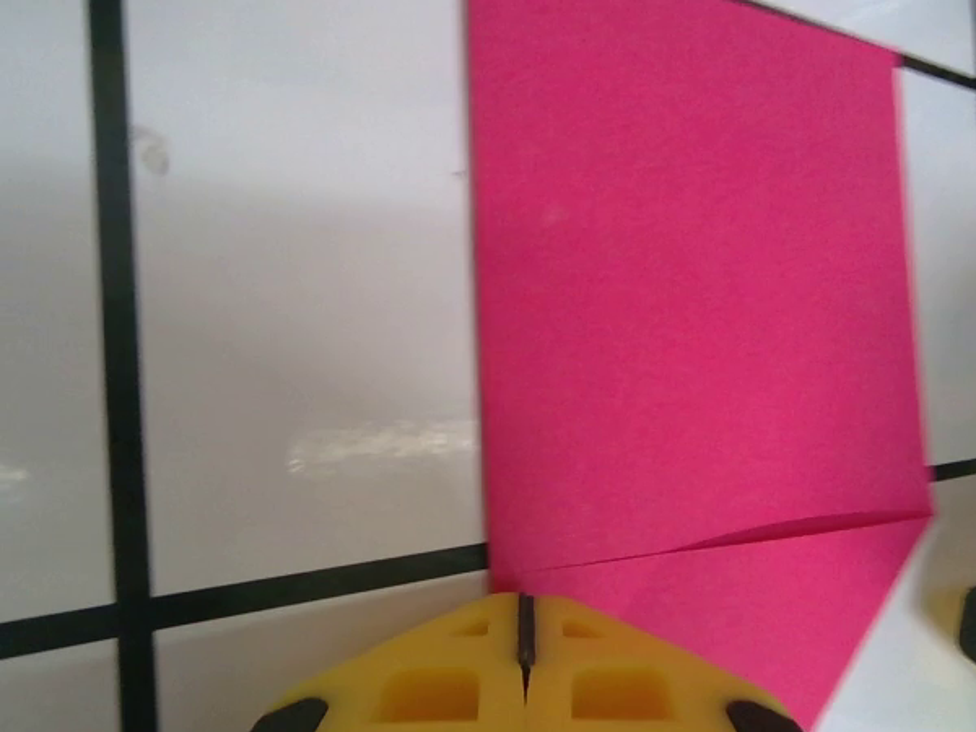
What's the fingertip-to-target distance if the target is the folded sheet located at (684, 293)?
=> 0.064m.
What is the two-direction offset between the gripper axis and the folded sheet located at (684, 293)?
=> 0.029m to the right, 0.037m up.
